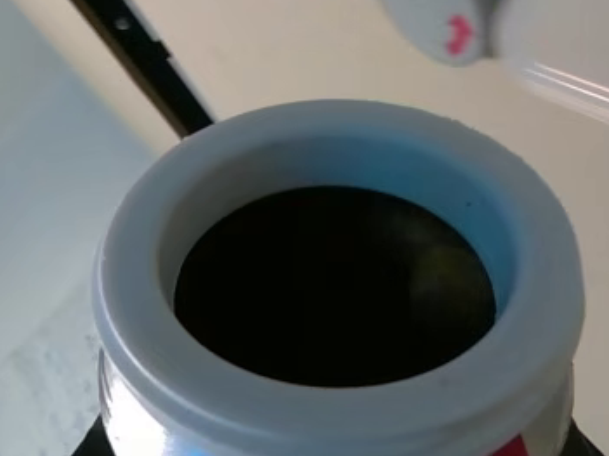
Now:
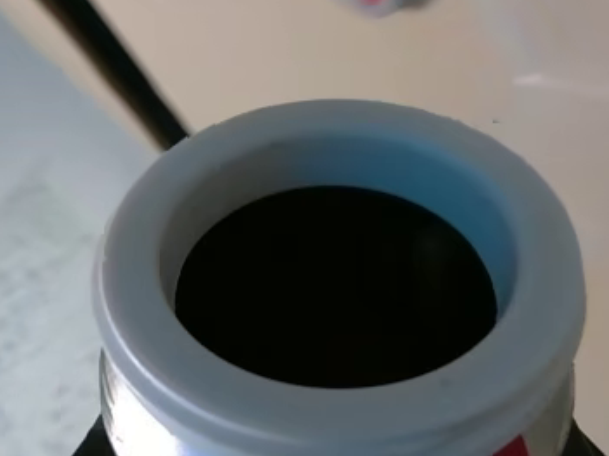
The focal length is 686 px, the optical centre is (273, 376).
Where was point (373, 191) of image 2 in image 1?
on the gripper
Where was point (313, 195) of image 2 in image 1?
on the gripper
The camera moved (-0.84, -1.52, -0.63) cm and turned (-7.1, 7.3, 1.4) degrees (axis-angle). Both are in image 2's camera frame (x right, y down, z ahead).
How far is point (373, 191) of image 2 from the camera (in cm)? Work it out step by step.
Match in image 1: it moves with the camera, so can't triangulate
Depth: about 8.7 cm
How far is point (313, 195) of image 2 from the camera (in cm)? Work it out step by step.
Match in image 1: it moves with the camera, so can't triangulate
Depth: about 8.8 cm
